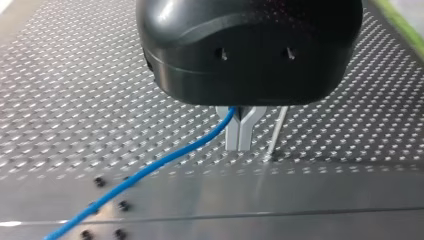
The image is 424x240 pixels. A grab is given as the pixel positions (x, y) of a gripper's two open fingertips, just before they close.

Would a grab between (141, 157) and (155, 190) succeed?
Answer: Yes

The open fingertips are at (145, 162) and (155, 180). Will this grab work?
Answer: Yes

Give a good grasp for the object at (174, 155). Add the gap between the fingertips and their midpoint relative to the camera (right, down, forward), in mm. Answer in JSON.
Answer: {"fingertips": [[165, 143], [174, 182]], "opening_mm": 58, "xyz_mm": [-54, 38, 355]}

